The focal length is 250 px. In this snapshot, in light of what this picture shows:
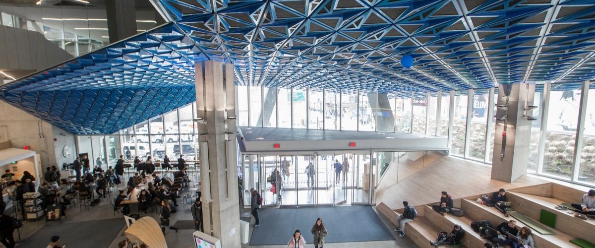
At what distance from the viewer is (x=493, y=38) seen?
16.3ft

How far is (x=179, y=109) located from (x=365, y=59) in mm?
18622

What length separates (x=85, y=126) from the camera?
1811 cm

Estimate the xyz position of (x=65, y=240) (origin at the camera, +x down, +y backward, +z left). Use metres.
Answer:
(4.34, -9.29, 8.67)

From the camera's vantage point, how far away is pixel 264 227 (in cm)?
1035

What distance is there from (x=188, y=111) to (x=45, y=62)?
14.7m

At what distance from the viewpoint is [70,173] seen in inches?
687

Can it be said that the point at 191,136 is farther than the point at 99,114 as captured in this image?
Yes

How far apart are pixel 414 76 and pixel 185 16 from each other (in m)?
9.92

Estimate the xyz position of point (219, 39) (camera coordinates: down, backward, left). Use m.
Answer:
(-1.83, -5.39, 1.68)

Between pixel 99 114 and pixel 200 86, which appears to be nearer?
pixel 200 86

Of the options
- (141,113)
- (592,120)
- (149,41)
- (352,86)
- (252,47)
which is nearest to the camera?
(149,41)

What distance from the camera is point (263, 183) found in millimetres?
12867

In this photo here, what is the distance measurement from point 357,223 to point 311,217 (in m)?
2.11

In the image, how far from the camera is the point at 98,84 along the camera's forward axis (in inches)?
492

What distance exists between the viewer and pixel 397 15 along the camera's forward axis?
410cm

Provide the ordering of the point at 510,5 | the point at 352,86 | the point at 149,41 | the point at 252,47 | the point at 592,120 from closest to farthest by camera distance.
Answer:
1. the point at 510,5
2. the point at 149,41
3. the point at 252,47
4. the point at 592,120
5. the point at 352,86

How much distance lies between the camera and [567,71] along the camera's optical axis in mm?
8477

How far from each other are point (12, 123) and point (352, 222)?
2294 cm

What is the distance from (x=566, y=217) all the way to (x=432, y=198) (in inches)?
163

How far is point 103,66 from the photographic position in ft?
25.5

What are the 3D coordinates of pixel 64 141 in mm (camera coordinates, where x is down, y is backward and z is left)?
(1300, -18375, 17232)

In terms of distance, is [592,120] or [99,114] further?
[99,114]
